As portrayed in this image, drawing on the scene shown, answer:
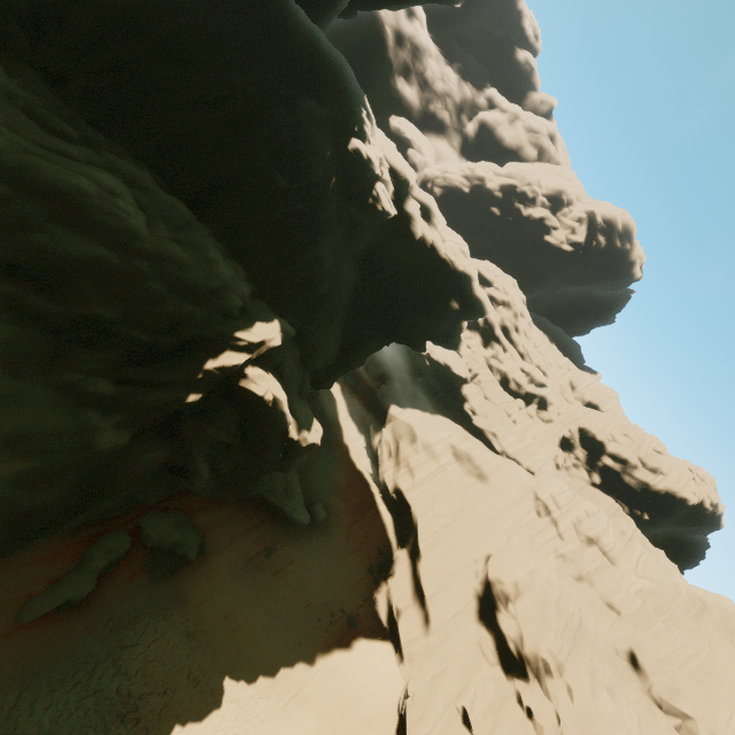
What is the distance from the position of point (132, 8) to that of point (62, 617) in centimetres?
2235

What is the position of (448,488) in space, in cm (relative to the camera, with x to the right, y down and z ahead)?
(709, 1061, 3219)

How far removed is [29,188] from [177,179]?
22.4 feet

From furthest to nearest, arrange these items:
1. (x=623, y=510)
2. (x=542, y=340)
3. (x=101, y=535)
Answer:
(x=542, y=340) > (x=623, y=510) > (x=101, y=535)

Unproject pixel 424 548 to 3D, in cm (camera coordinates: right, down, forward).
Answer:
(428, 1360, 2764)

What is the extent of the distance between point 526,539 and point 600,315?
6694cm

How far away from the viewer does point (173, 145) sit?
1557 cm

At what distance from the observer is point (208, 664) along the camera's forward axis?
17672 mm

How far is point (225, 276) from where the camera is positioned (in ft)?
48.9

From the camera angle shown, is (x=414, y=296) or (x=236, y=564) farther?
(x=414, y=296)

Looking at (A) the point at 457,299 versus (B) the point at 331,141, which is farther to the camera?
(A) the point at 457,299

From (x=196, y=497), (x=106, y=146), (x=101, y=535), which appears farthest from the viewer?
(x=196, y=497)

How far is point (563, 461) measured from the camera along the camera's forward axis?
41.3 meters

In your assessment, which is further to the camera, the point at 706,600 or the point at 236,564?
the point at 706,600

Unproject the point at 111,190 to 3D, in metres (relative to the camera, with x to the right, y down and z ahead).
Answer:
(-8.72, -6.06, 12.55)

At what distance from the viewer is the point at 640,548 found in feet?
105

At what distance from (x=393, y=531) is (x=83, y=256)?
1123 inches

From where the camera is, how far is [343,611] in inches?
958

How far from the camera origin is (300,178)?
55.5 ft

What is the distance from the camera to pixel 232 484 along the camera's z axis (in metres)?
16.7

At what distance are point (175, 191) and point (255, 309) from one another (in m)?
6.73

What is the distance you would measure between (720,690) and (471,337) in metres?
37.2

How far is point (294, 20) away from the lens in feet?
49.1
